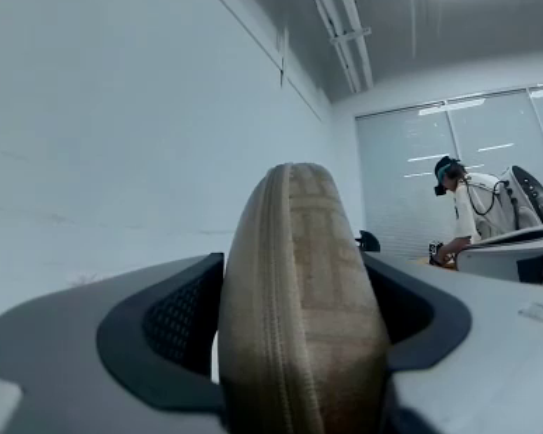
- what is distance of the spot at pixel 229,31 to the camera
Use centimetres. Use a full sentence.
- In camera coordinates, the spot at pixel 229,31 has a depth of 74.9 cm.
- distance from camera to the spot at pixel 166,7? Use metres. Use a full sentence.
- In this image, the depth of the spot at pixel 166,7 is roughly 0.468 m.
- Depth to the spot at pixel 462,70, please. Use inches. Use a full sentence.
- The camera is separated from the spot at pixel 462,70 by 57.0 in.
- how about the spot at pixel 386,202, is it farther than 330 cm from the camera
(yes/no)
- no
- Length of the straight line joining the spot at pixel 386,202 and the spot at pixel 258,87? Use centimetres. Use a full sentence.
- The spot at pixel 258,87 lies at a distance from the spot at pixel 386,202 of about 167.9 cm.
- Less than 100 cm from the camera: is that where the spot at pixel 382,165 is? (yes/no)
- no
